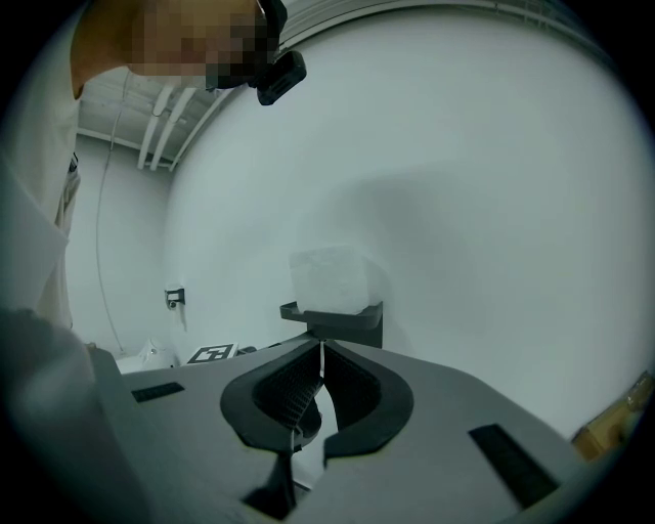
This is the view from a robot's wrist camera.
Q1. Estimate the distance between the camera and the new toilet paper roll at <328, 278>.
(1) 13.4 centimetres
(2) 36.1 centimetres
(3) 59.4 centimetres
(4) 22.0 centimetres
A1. 4

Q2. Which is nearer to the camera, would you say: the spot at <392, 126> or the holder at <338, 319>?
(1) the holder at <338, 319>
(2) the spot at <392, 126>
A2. 1

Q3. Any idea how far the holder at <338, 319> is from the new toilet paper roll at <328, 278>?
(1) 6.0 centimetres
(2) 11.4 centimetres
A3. 1

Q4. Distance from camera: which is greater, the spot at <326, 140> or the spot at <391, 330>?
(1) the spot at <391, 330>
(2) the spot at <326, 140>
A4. 2

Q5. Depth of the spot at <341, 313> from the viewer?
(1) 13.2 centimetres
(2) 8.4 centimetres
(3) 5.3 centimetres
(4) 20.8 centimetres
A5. 4

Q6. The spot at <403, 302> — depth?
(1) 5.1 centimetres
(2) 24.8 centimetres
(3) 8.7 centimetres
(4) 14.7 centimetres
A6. 2

